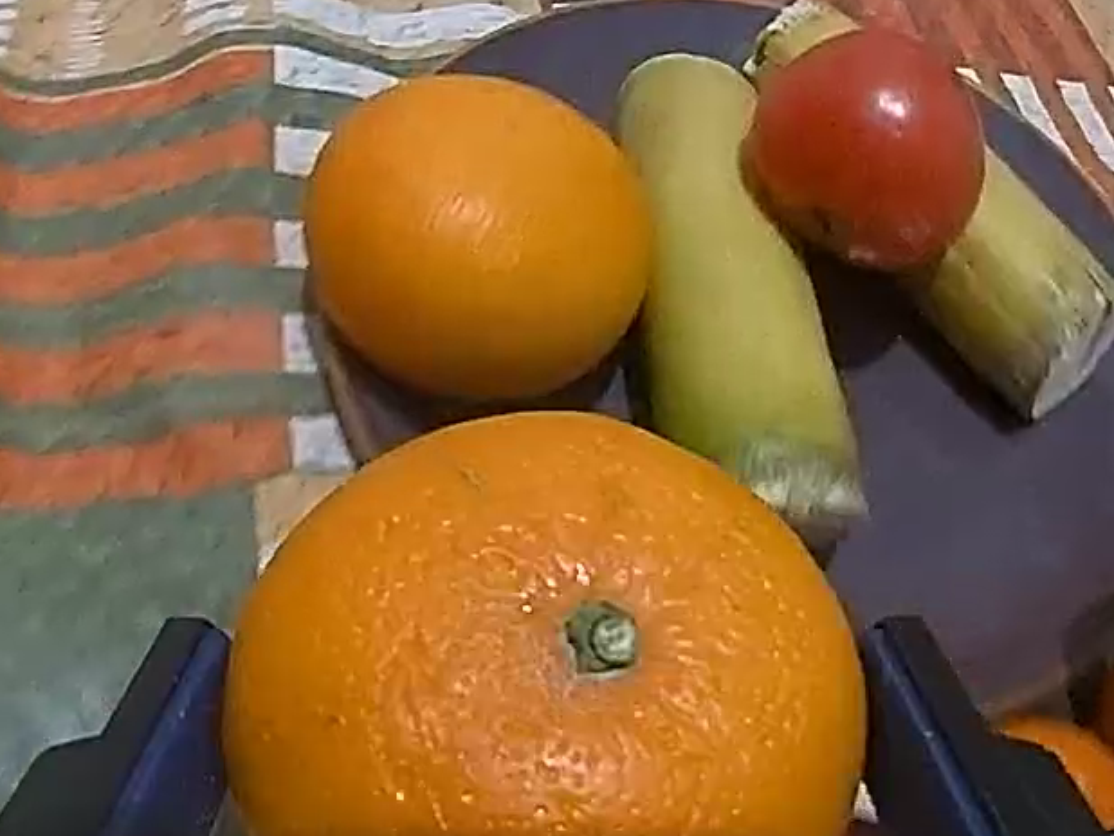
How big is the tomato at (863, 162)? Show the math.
Physical size ≈ 4.5 cm
Endpoints: (843, 258), (892, 32)
Size in the image = √((892 − 843)² + (258 − 32)²) = 231 px
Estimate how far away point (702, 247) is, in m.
0.209
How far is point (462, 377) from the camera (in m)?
0.191
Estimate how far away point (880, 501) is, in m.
0.216
